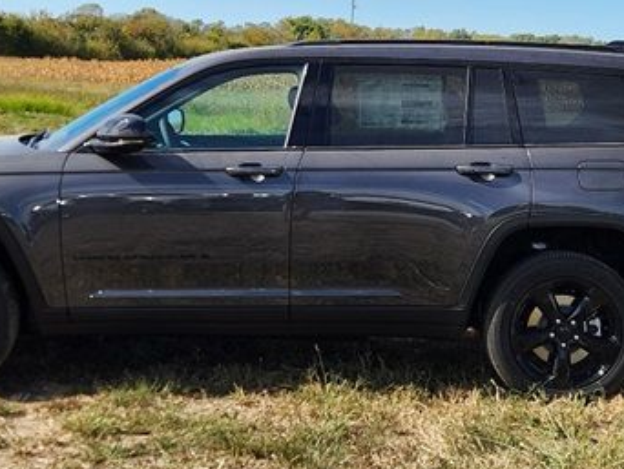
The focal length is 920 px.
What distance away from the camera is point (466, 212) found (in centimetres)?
432

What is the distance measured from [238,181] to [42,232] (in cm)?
95

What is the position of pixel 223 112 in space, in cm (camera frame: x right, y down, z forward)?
(-44, -61, 452)

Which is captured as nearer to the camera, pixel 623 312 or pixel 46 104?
pixel 623 312

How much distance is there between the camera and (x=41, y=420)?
4.15 meters

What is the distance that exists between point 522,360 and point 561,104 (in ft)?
4.13

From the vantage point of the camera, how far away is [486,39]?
507 cm

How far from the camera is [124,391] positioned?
444 cm

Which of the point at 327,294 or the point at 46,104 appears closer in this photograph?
the point at 327,294

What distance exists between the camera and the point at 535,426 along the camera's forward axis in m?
4.07

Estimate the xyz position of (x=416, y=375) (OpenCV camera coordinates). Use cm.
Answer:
(55, 74, 487)

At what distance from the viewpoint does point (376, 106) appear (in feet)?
14.6

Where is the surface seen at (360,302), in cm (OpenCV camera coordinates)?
(23, 32, 441)

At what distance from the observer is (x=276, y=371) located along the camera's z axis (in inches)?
191

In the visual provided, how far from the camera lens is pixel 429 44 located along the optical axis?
4621 millimetres

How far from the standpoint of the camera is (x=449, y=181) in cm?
433

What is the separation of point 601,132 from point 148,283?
2.31 meters

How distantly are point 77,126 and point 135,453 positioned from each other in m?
1.69

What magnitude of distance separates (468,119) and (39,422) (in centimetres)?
243

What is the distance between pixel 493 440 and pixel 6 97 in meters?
27.3
